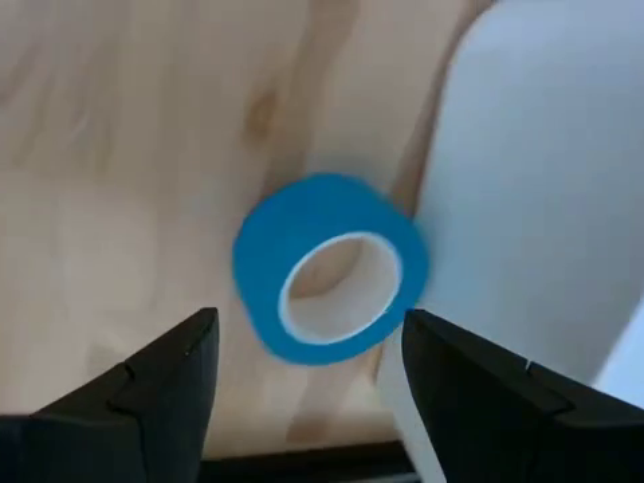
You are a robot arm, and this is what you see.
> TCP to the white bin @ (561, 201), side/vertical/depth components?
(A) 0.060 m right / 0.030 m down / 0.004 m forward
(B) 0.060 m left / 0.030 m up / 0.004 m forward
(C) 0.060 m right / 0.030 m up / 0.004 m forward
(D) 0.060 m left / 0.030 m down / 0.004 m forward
C
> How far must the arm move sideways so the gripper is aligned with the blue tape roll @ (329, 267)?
0.013 m right
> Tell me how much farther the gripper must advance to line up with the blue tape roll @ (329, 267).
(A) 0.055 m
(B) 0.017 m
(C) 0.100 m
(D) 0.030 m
A
